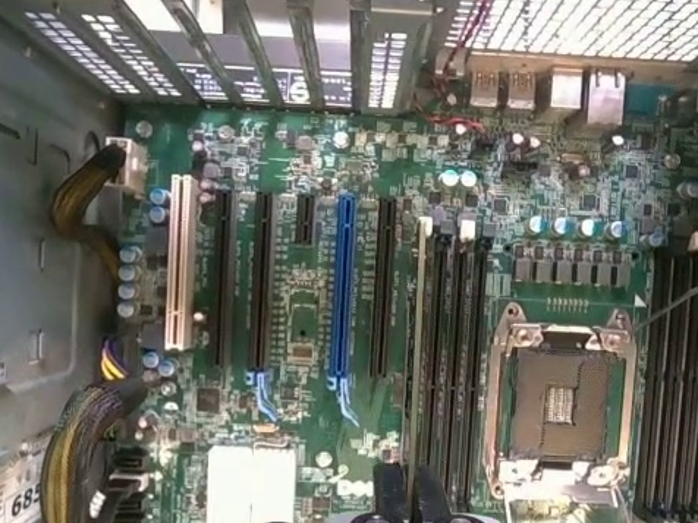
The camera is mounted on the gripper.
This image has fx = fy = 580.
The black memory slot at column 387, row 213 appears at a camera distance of 287 mm.
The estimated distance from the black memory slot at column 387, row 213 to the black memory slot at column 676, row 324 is 158 mm.
